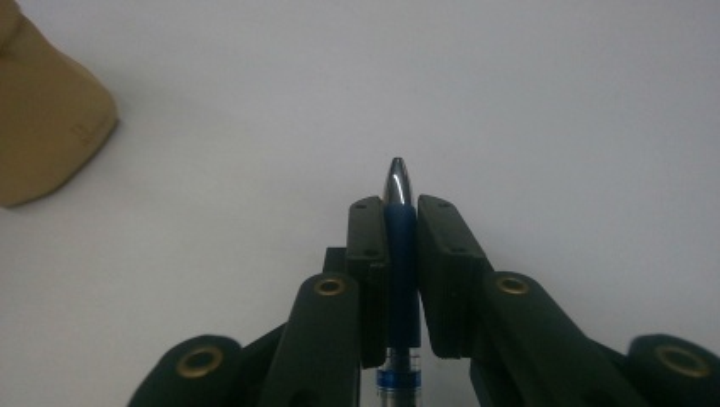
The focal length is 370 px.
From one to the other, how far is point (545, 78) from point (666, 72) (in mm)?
63

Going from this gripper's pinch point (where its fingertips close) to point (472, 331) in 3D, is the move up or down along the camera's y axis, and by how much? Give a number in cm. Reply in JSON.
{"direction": "down", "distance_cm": 1.9}

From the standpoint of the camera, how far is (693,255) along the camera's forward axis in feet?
0.460

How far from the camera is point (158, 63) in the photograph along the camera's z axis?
8.99 inches

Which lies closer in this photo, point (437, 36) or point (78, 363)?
point (78, 363)

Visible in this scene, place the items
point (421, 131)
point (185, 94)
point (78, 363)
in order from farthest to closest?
point (185, 94) → point (421, 131) → point (78, 363)

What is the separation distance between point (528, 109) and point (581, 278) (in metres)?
0.092

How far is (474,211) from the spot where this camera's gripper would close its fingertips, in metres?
0.060

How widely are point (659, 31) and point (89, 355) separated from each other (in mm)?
328

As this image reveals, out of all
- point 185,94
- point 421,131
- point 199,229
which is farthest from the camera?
point 185,94

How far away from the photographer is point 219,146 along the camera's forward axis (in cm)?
18.7

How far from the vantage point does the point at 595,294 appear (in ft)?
0.441

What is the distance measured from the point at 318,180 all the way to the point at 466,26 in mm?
146

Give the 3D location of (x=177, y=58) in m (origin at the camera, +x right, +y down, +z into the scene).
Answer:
(-0.115, -0.091, 0.230)

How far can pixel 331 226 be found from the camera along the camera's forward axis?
0.158 meters

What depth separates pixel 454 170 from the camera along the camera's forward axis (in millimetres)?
170

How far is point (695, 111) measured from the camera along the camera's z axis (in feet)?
0.592

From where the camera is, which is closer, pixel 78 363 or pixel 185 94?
pixel 78 363

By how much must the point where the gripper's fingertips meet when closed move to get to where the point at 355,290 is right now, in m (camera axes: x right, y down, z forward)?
(-0.010, 0.009, -0.046)

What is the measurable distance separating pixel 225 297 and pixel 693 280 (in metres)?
0.175

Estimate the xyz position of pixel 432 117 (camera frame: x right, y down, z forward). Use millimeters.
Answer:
(37, -44, 189)

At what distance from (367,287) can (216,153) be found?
140 mm

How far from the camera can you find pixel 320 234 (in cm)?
15.5

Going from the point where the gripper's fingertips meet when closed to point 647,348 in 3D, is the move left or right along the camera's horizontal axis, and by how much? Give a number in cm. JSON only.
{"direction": "right", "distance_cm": 3.4}

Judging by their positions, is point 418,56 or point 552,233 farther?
point 418,56

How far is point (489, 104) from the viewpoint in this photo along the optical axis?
0.192 metres

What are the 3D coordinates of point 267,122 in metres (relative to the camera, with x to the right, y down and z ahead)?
(-0.049, -0.042, 0.194)
